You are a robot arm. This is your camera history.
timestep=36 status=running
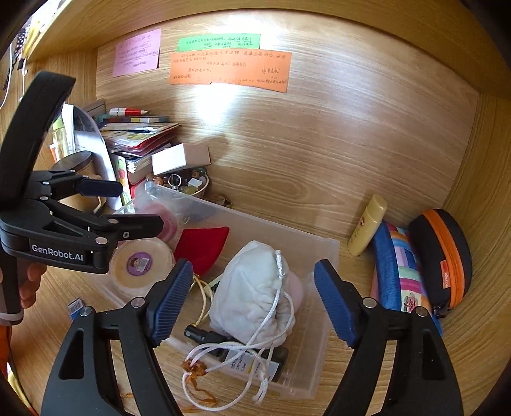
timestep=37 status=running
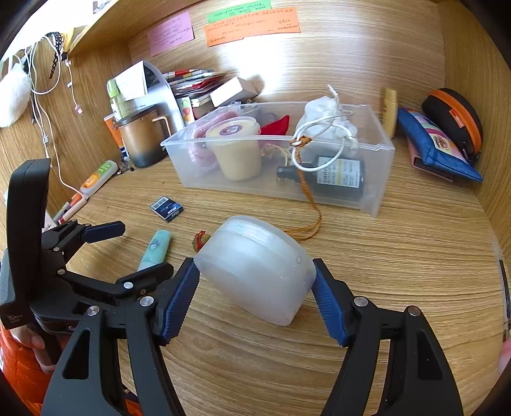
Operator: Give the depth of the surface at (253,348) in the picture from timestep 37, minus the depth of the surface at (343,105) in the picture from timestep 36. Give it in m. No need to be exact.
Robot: -0.11 m
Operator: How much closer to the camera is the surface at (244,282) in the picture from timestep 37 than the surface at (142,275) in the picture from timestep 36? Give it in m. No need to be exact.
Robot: 0.07 m
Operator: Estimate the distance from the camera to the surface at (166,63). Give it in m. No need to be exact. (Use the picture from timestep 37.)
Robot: about 0.37 m
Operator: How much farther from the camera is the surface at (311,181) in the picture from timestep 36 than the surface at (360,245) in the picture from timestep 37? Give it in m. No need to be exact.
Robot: 0.15 m
